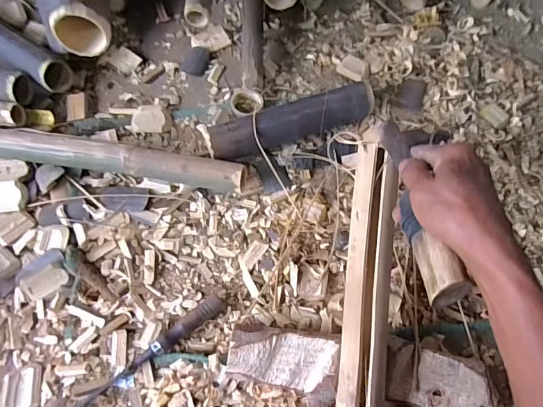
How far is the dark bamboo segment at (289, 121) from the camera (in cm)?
64.2
